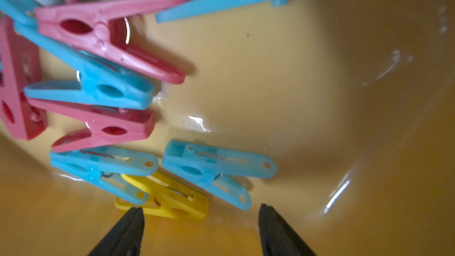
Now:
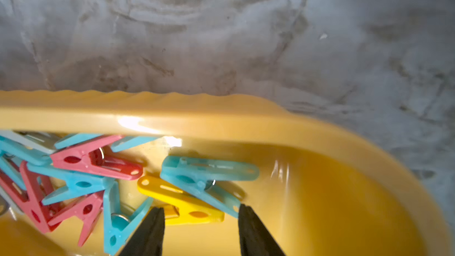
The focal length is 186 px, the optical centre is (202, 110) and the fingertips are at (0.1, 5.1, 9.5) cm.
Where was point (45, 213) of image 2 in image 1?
[26, 112]
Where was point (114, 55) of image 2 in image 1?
out of view
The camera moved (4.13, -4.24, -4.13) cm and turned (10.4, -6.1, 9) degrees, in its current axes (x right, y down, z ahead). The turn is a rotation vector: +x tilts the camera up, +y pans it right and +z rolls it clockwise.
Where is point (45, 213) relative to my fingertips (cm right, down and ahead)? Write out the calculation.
Same point in image 1: (26, 112)
Lens distortion: small, but non-square pixels can throw off triangulation
Depth ≈ 13.3 cm
Right of the camera ≈ -11.2 cm
Down from the camera ≈ 6.9 cm
Offset = (right, down, depth) − fingertips = (-11.2, 6.9, 13.3) − (0.1, 5.1, 9.5) = (-11.3, 1.8, 3.8) cm
Between the fingers? no
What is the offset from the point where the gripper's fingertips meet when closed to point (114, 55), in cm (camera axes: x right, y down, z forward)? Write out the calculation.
Same point in image 1: out of view, so can't triangulate
Depth ≈ 10.6 cm
Right of the camera ≈ -5.0 cm
Down from the camera ≈ -2.9 cm
Offset = (right, down, depth) − fingertips = (-5.0, -2.9, 10.6) − (0.1, 5.1, 9.5) = (-5.1, -8.0, 1.1) cm
Between the fingers? no
